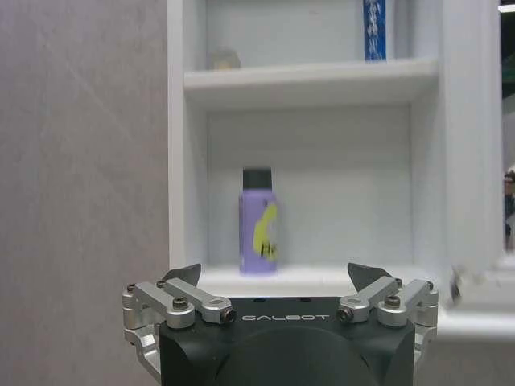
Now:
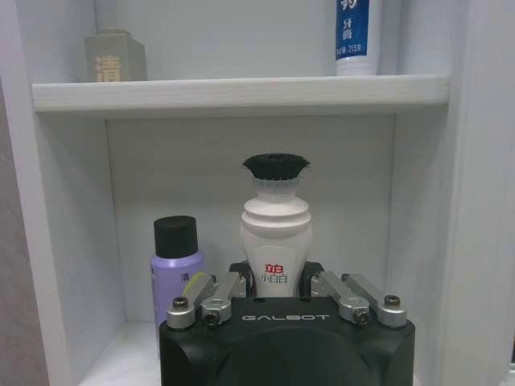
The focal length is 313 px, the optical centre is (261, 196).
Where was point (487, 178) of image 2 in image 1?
[465, 107]
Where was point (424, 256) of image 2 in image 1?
[435, 177]
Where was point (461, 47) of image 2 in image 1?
[441, 36]
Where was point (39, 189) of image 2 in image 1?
[180, 135]
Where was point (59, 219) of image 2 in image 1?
[186, 159]
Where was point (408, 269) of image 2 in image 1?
[426, 198]
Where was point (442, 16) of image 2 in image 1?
[430, 25]
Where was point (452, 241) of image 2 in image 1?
[449, 151]
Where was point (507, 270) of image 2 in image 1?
[486, 163]
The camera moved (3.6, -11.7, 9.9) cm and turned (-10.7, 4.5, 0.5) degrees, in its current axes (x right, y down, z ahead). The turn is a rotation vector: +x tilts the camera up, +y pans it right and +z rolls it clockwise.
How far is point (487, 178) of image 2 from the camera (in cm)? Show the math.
In image 1: (465, 107)
Lens distortion: small
Without the rotation = (465, 107) rotated by (10.7, -4.5, -0.5) degrees = (444, 44)
Shift in y = 44 − 178 = -134 px
Pixels from centre = 44 − 196 = -152 px
Depth = (focal length × move down − pixels from centre × move ahead) / shift = (313 × (-11.7) − (-152) × 9.9) / (-134) = (-3662.1 − (-1504.8)) / (-134) = -2157.3 / (-134) = 16.1 cm
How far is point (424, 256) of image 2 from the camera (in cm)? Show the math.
In image 1: (435, 177)
Lens distortion: small
Without the rotation = (435, 177) rotated by (10.7, -4.5, -0.5) degrees = (408, 117)
Shift in y = 117 − 256 = -139 px
Pixels from centre = 117 − 196 = -79 px
Depth = (focal length × move down − pixels from centre × move ahead) / shift = (313 × (-11.7) − (-79) × 9.9) / (-139) = (-3662.1 − (-782.1)) / (-139) = -2880 / (-139) = 20.7 cm
